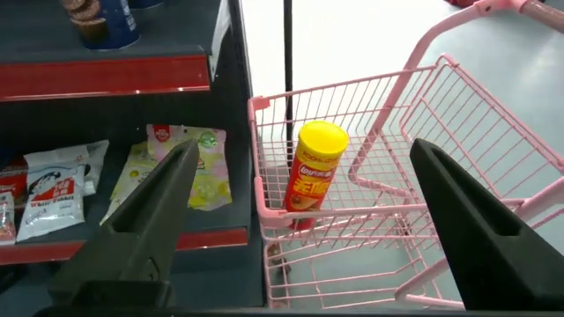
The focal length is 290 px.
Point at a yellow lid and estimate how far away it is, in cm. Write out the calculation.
Pixel: (323, 138)
Opposite edges: (302, 127), (344, 148)
Size in the image = √((344 − 302)² + (148 − 127)²) = 47 px
Physical size ≈ 6.5 cm
Distance = focal length × physical size / size in the image = 290 × 6.5 / 47 = 40.1 cm
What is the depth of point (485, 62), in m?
2.217
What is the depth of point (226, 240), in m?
0.657
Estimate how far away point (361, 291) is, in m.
1.042
